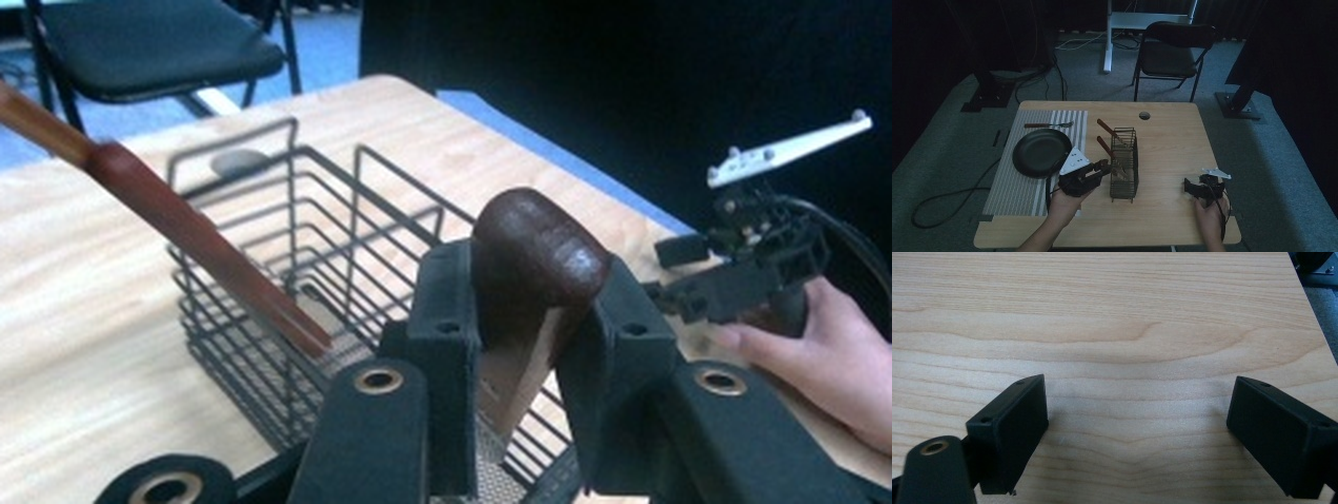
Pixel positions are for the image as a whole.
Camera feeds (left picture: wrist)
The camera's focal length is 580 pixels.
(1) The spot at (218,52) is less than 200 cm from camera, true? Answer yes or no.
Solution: Yes.
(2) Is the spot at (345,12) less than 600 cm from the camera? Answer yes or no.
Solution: Yes.
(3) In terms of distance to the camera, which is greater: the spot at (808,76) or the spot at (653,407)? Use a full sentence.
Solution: When the spot at (808,76) and the spot at (653,407) are compared by camera distance, the farther is the spot at (808,76).
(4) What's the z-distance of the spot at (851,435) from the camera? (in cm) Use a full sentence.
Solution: The picture puts the spot at (851,435) at a depth of 36.2 cm.
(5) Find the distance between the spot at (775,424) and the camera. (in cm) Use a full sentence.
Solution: The camera sees the spot at (775,424) at a depth of 6.2 cm.
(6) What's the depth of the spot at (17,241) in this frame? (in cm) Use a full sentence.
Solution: From the viewpoint of this photo, the spot at (17,241) is 39.5 cm away.
